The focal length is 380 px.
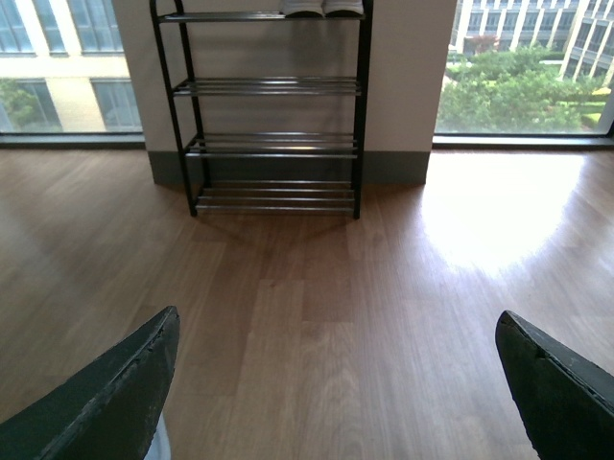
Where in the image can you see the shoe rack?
(273, 144)

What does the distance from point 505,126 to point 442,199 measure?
22.76 inches

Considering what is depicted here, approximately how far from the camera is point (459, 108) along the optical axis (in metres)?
1.508

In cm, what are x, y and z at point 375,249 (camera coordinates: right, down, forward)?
(17.7, 3.9, 99.6)

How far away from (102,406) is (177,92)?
1098mm

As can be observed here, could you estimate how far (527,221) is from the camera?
1.119 m

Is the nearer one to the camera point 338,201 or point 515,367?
point 515,367

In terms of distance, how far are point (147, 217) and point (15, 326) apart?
453 millimetres

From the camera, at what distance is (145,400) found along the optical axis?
81 mm

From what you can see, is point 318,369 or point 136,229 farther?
point 136,229

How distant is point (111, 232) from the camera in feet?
3.492

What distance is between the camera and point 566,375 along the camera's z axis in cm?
7.5

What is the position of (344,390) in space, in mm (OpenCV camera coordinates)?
(64, 266, 648)

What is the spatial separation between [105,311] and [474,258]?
872mm

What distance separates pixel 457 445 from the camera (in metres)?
0.566

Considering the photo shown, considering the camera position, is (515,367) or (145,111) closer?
(515,367)

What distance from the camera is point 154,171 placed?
1330mm

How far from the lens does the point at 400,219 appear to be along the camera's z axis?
1.127m
